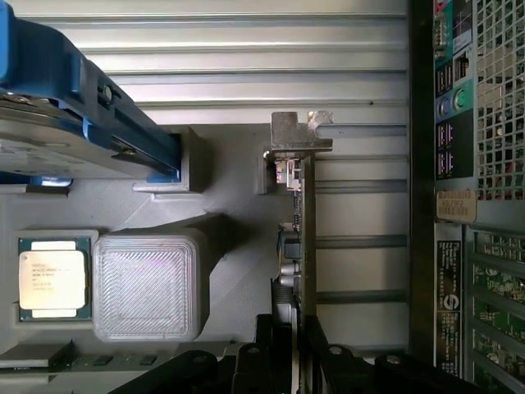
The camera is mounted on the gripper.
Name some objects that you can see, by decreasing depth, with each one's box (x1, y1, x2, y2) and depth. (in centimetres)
1. computer processor chip: [19, 250, 86, 311], 19.8 cm
2. blue hard drive caddy: [0, 0, 181, 184], 8.6 cm
3. clear plastic box: [94, 226, 217, 341], 7.8 cm

